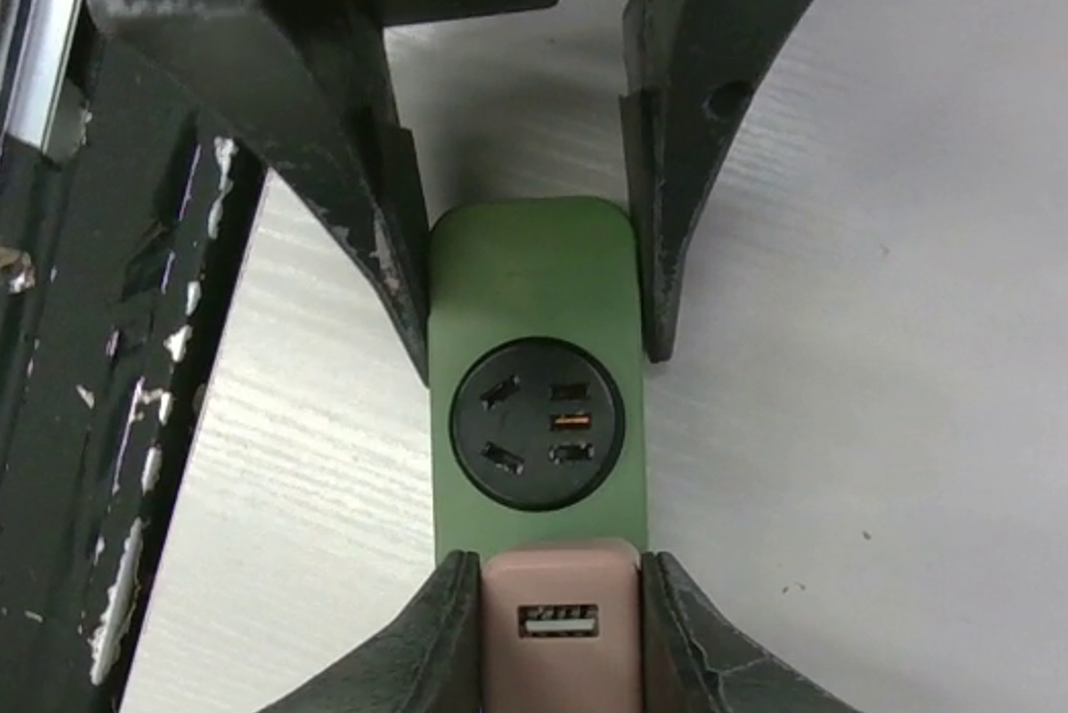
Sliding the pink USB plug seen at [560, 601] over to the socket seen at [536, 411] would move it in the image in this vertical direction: up.
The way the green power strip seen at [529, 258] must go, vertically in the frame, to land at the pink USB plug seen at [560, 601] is down.
